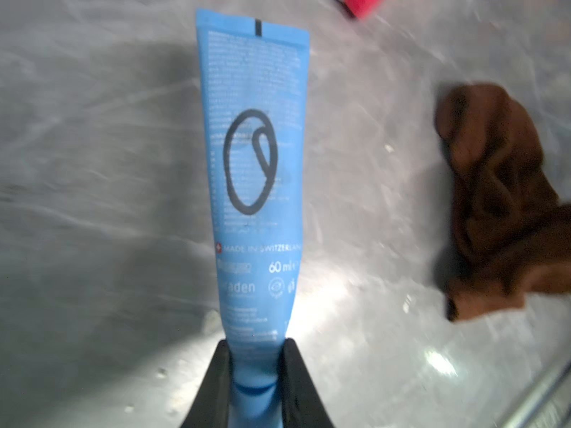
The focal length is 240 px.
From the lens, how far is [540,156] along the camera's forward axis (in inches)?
9.30

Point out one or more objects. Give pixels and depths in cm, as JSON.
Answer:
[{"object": "light blue toothpaste tube", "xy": [255, 166], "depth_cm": 8.4}]

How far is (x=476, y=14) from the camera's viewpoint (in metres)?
0.253

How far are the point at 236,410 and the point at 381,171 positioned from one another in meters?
0.173

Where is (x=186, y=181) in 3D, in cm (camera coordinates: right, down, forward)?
(-6.1, -1.8, 14.0)

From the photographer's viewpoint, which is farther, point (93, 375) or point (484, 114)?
point (484, 114)

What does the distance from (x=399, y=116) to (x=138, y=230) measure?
0.688ft

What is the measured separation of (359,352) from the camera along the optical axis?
173mm

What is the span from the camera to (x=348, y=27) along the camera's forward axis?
0.638ft

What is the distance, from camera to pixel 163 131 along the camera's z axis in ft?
0.451

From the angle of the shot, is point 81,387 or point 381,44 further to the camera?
point 381,44

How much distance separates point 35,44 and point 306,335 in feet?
0.735

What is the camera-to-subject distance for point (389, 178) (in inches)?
7.72

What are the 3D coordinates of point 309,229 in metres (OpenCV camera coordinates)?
(0.016, 0.010, 0.167)

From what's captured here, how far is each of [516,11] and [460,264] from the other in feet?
0.868

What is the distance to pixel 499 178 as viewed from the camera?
0.226 m

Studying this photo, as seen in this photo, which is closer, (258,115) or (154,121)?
(258,115)

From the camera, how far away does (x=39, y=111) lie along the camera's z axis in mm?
116
